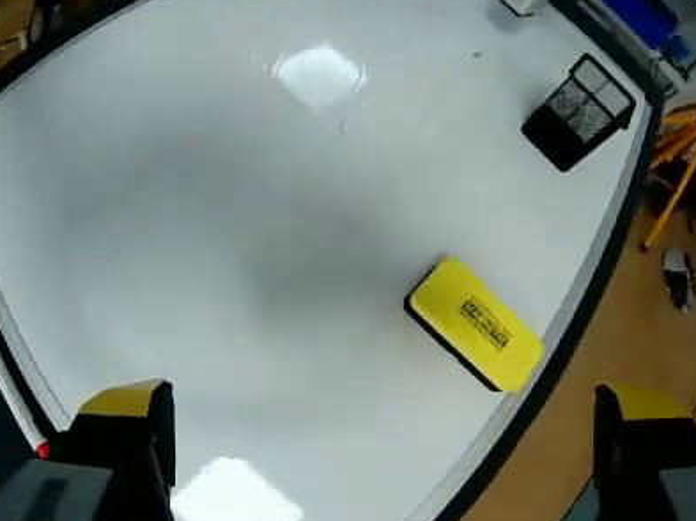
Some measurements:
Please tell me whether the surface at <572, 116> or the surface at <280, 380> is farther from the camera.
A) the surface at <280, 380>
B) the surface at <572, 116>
B
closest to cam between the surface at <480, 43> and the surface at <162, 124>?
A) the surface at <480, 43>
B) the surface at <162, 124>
B
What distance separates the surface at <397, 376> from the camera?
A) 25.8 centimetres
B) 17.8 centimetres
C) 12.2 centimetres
A
